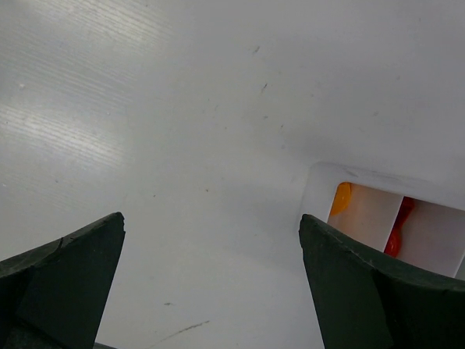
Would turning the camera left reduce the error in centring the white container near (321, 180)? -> No.
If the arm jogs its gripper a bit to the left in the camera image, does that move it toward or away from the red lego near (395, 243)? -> Away from.
